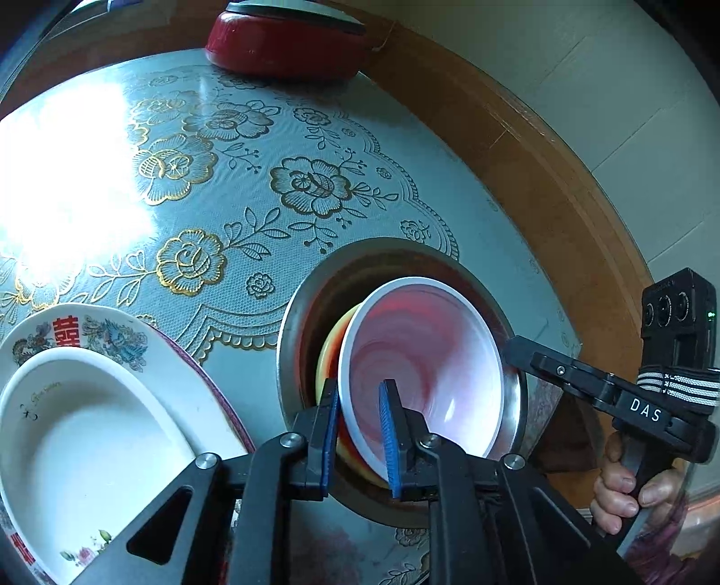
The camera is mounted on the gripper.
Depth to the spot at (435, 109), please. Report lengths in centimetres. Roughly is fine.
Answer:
Approximately 108 cm.
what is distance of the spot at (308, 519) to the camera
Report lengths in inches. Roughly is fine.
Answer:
Approximately 5 in.
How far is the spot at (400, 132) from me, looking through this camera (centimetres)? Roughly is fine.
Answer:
Looks like 41 cm.
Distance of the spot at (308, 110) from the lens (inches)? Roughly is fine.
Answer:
Estimated at 13 in.
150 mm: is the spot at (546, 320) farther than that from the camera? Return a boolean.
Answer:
true
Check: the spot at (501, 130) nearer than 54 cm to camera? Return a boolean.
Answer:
false
